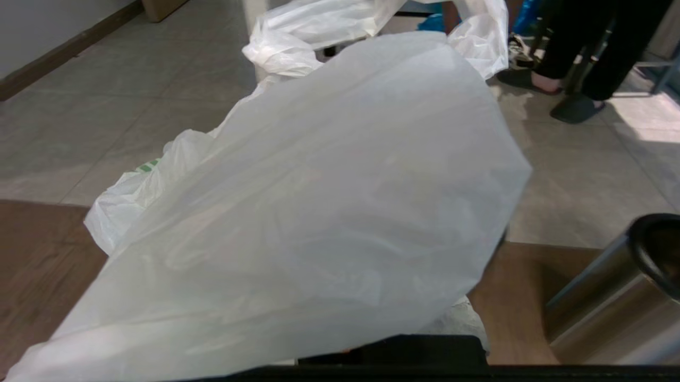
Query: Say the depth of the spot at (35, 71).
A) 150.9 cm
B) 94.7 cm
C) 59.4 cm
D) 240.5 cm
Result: A
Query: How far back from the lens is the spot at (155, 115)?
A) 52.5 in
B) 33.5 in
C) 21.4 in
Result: A
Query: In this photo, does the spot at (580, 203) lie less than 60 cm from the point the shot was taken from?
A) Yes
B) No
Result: B
